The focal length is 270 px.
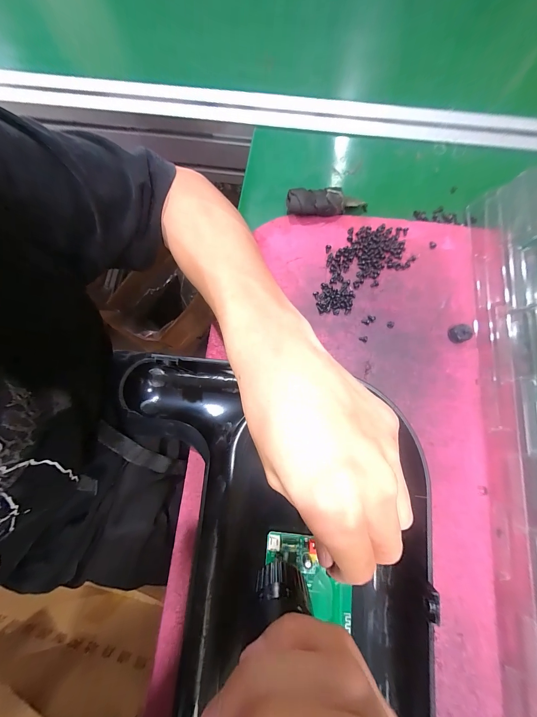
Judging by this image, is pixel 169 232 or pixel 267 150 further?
pixel 267 150

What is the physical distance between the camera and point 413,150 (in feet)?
0.86

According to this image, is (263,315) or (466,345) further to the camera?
(466,345)

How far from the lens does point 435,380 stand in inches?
8.48

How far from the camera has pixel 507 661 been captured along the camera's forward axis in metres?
0.18

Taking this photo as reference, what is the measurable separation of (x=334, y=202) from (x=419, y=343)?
14.1 cm

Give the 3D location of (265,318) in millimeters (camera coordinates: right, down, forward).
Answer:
(-2, -22, 149)

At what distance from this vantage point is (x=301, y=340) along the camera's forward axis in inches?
5.88

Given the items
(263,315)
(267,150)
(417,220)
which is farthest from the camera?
(267,150)

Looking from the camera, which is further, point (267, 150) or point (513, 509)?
point (267, 150)

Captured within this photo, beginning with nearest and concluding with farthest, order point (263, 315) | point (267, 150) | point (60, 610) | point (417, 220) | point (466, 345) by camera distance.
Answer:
1. point (263, 315)
2. point (466, 345)
3. point (417, 220)
4. point (267, 150)
5. point (60, 610)

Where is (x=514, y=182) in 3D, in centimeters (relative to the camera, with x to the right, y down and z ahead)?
(19.0, -13.6, 20.5)

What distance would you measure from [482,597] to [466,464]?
8.8 centimetres

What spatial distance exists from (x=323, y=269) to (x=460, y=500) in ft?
0.68

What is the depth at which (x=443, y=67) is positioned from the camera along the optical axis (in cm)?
71.7

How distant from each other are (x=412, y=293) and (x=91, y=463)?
42.5 cm

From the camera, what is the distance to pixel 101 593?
656mm

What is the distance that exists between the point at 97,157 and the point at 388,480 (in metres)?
0.29

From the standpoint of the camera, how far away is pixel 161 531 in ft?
1.21

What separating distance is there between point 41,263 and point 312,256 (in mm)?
220

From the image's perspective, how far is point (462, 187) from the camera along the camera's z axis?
0.25 m

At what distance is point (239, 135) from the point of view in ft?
0.97

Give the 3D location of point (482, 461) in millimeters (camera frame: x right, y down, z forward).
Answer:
(163, 78, 204)
